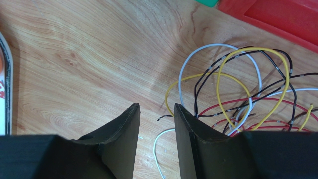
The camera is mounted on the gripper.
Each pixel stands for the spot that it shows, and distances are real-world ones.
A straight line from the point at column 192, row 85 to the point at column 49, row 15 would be 15.8 centimeters long.
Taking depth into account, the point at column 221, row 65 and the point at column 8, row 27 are 22.4 centimeters apart.
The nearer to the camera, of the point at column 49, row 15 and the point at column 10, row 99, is the point at column 49, row 15.
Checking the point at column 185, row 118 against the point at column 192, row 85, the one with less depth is the point at column 185, row 118.
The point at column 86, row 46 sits 16.3 centimeters from the camera.
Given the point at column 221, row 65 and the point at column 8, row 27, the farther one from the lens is the point at column 8, row 27.
